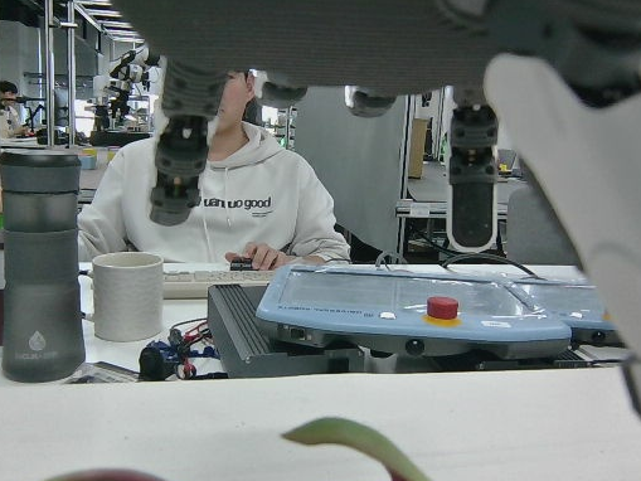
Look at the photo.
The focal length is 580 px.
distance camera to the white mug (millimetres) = 691
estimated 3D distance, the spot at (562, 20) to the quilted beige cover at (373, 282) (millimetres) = not in the image
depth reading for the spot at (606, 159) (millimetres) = 76
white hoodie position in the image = (217, 205)
